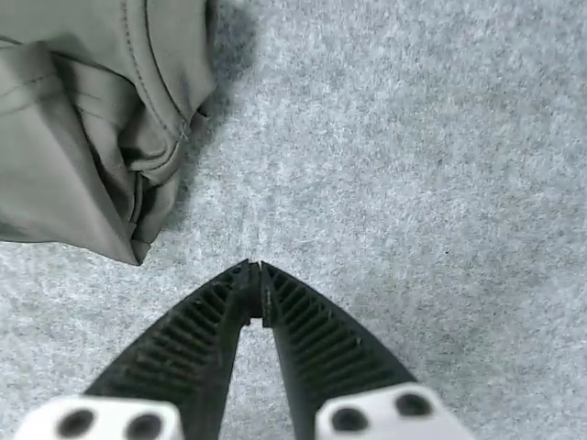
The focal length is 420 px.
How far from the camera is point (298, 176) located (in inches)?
7.44

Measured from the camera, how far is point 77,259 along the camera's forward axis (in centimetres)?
20.8

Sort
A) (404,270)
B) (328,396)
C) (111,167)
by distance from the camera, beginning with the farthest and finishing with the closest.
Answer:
(404,270) → (111,167) → (328,396)

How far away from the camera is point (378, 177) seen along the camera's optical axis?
189mm

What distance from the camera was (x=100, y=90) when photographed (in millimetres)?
158

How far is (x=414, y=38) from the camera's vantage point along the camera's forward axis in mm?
166

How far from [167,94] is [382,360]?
12.0cm

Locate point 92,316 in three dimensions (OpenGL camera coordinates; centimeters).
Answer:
(-10.2, -5.3, -21.8)

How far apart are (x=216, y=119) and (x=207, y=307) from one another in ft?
0.322

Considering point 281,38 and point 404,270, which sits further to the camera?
point 404,270

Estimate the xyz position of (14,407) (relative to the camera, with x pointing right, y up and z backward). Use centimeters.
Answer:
(-16.1, -11.3, -24.3)

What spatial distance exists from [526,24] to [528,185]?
0.224 feet

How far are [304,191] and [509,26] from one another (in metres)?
0.105

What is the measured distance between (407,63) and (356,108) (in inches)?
1.04

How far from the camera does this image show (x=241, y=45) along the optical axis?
169 millimetres

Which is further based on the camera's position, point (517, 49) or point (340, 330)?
point (517, 49)

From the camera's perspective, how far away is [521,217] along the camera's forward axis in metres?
0.195

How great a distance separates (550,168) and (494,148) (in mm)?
28

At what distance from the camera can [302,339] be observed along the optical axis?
99mm

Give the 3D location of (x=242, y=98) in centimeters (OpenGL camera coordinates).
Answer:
(-1.9, 4.9, -17.7)

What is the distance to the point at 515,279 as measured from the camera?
20.9 cm

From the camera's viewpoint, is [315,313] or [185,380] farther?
[315,313]

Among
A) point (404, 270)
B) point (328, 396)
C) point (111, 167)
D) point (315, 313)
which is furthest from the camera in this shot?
point (404, 270)
